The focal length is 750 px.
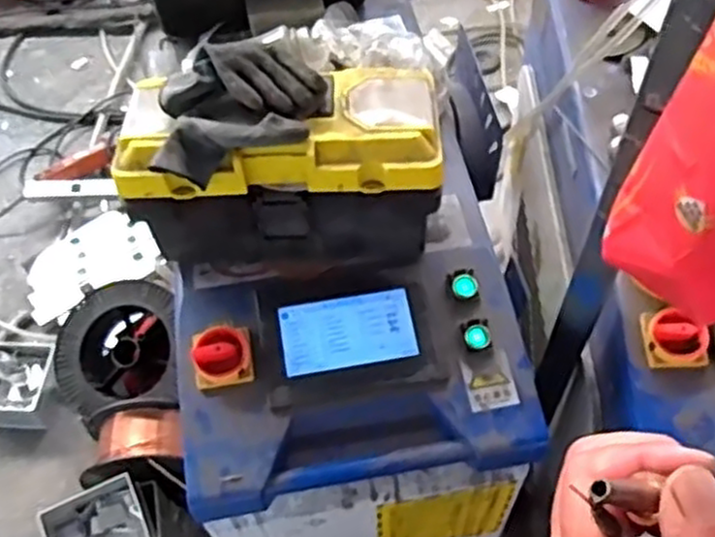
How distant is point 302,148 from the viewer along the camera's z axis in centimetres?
78.0

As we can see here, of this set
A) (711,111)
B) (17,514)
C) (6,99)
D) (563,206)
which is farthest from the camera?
(6,99)

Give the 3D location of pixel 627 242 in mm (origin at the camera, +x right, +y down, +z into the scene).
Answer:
(244, -23, 679)

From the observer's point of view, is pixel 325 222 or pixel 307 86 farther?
pixel 325 222

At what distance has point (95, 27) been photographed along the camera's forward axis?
2283 mm

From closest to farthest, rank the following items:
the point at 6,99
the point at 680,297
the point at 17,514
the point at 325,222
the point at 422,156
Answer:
the point at 680,297
the point at 422,156
the point at 325,222
the point at 17,514
the point at 6,99

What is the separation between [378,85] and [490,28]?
59.10 inches

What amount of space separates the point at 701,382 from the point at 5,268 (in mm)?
1559

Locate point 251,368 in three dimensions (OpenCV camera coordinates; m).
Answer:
(-0.122, 0.116, 0.866)

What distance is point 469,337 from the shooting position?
873 mm

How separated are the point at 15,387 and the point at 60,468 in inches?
7.57

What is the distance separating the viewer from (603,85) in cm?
110.6

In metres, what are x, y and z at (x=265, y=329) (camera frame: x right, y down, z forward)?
(-0.108, 0.072, 0.889)

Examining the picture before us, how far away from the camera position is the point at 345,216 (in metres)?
0.87

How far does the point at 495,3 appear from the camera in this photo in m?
2.27

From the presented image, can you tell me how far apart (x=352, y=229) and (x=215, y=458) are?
0.30 meters

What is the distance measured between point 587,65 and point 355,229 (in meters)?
0.48

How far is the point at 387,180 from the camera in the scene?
0.81 meters

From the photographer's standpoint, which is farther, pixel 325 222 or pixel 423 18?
pixel 423 18

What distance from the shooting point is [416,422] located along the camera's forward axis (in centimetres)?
85.8

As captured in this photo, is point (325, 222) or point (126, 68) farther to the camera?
point (126, 68)

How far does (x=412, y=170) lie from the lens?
79.4 cm

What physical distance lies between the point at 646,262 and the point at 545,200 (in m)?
0.57
